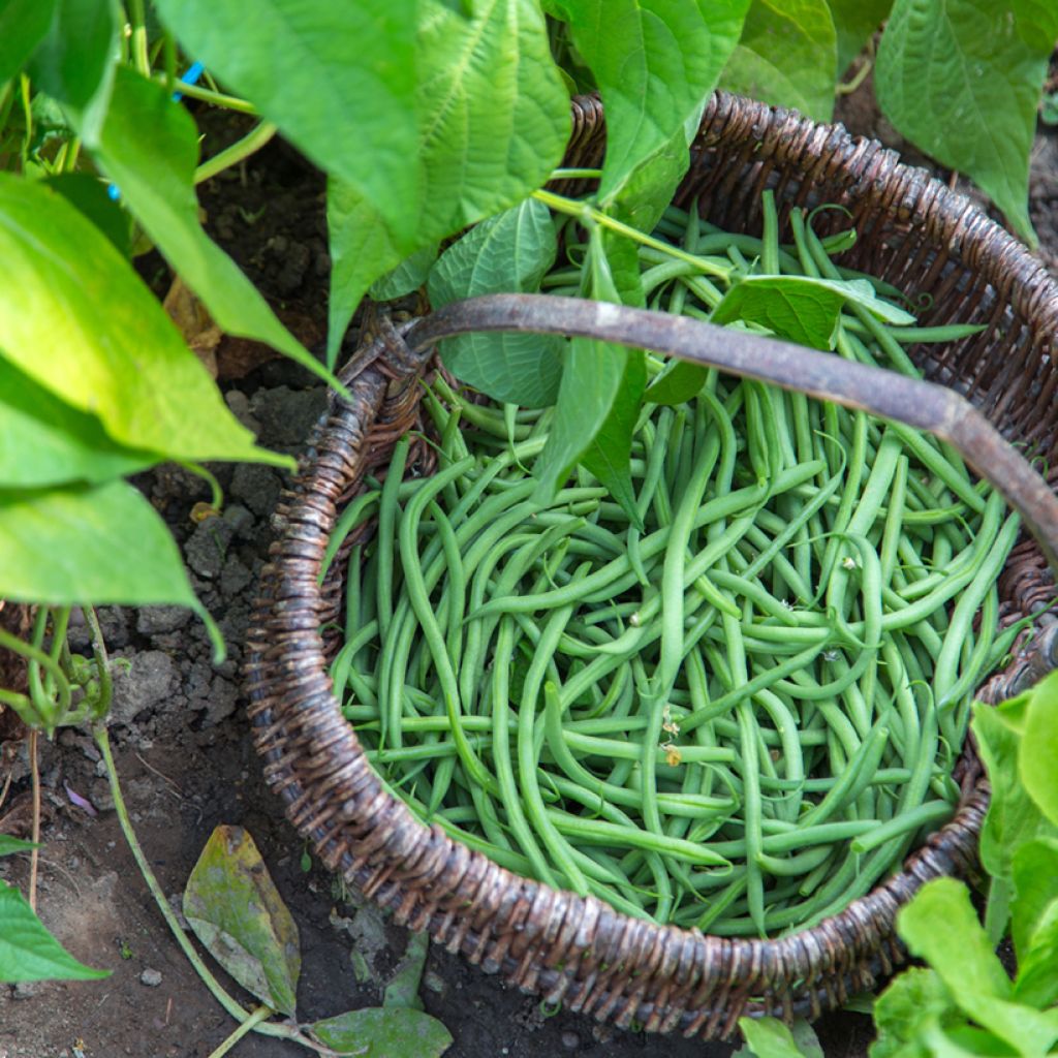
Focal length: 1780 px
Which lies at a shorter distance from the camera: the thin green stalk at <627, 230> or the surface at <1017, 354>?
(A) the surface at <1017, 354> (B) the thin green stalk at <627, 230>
(B) the thin green stalk at <627, 230>
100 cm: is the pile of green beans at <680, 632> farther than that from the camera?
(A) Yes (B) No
(B) No
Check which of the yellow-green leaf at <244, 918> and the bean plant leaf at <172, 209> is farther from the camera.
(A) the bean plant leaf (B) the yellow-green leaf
(B) the yellow-green leaf
